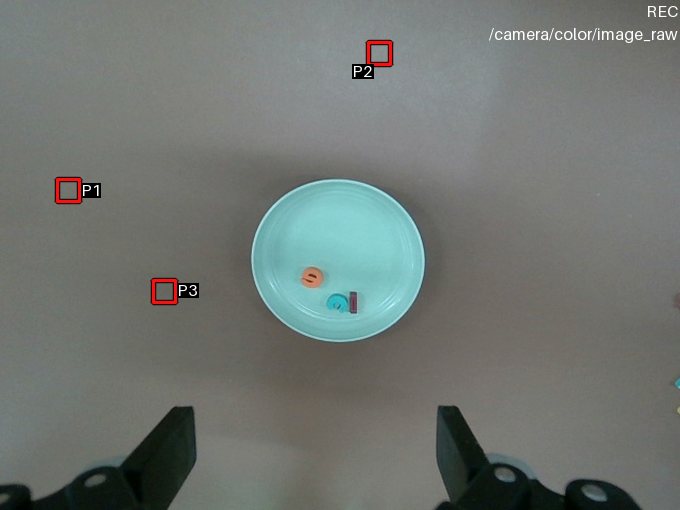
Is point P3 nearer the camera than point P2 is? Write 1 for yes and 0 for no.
0
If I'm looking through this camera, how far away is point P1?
19 inches
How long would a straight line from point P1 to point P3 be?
6 inches
